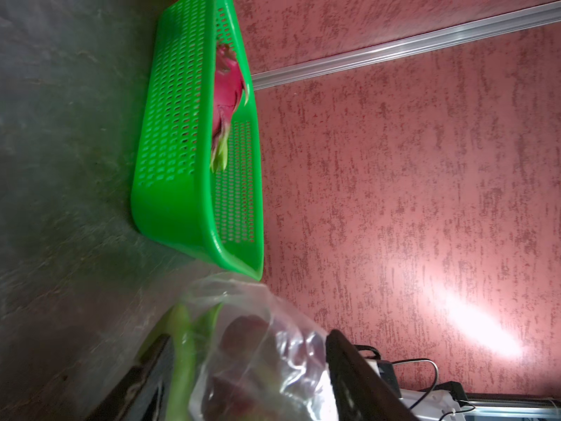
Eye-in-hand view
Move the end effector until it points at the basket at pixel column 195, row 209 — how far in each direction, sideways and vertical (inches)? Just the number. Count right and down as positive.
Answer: (-1.7, -0.2)
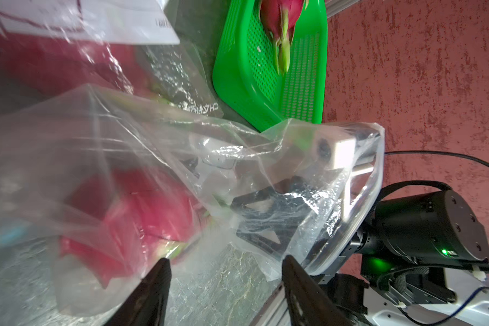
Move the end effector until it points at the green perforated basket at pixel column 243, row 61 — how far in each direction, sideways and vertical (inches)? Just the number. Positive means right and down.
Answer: (0.8, -3.5)
